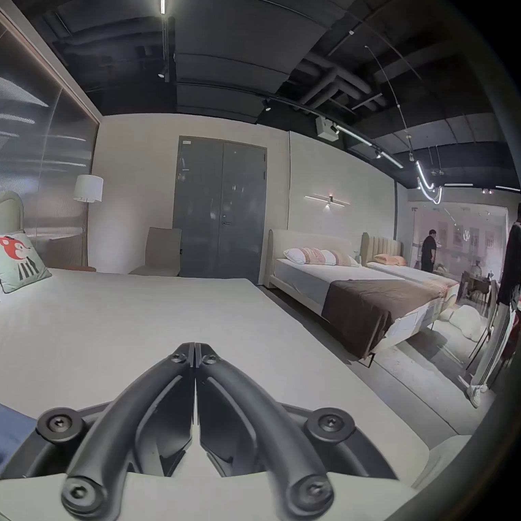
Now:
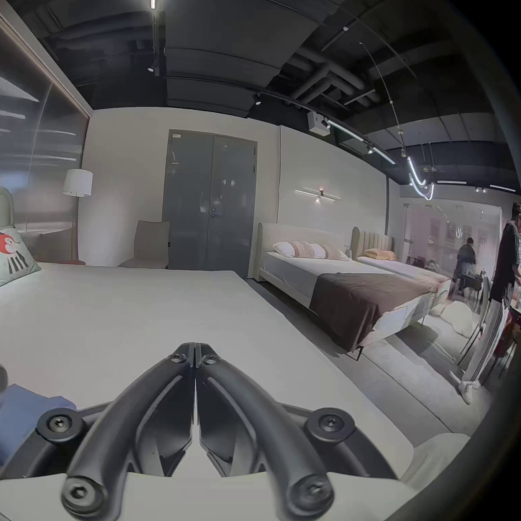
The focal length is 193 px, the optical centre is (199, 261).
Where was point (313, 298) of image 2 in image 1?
[325, 305]
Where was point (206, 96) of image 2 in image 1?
[215, 102]
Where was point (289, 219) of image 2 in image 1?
[300, 225]
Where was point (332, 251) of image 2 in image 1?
[342, 258]
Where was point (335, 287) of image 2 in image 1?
[347, 294]
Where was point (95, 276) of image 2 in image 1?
[108, 284]
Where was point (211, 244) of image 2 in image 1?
[221, 251]
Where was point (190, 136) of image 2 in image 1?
[200, 142]
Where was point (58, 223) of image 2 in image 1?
[68, 228]
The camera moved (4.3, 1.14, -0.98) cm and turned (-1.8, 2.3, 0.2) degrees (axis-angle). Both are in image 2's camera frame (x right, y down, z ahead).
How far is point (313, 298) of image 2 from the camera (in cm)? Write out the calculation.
In image 1: (325, 305)
Lens distortion: too large to triangulate
Estimated depth ≈ 163.0 cm
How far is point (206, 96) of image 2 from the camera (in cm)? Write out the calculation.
In image 1: (215, 102)
Lens distortion: too large to triangulate
Estimated depth ≈ 216.9 cm
